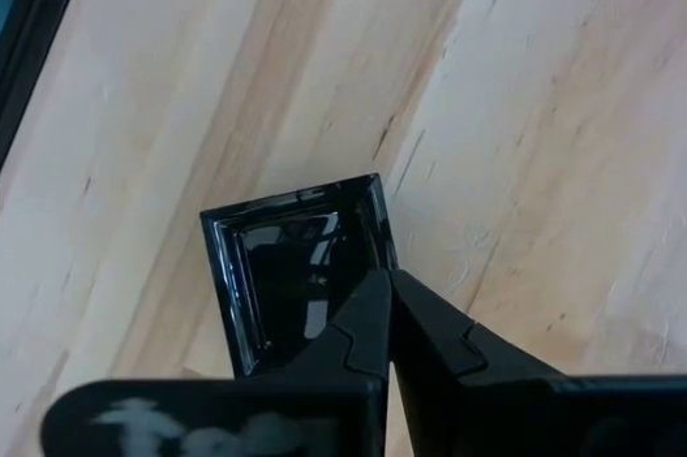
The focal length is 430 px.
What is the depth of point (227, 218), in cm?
14.4
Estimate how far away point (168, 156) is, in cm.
16.0
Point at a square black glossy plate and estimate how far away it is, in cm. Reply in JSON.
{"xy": [299, 242], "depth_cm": 15.0}
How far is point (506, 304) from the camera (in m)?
0.153
